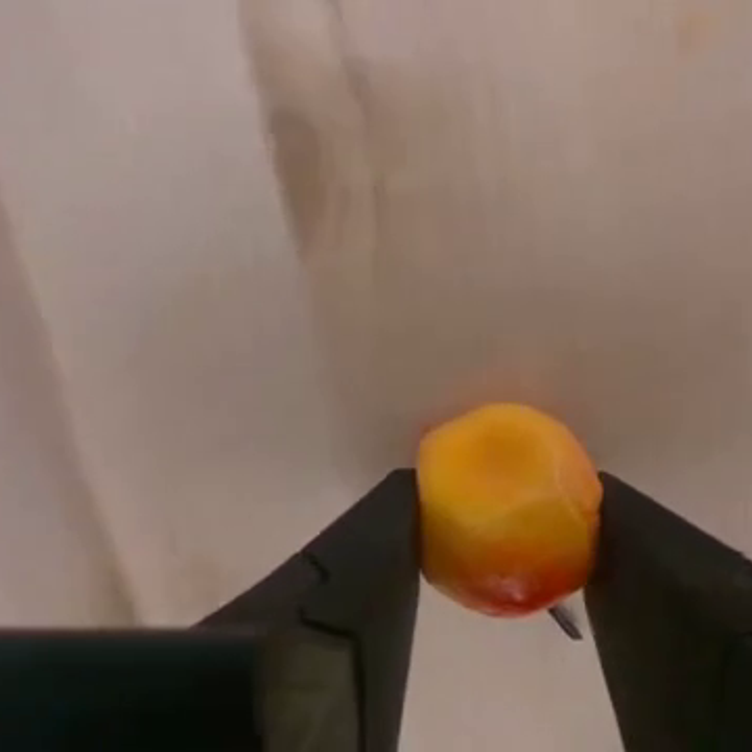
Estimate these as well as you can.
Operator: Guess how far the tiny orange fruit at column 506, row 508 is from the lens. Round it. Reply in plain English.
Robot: The tiny orange fruit at column 506, row 508 has a depth from the camera of 9 centimetres.
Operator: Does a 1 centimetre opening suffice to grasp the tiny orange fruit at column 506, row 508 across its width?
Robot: No.
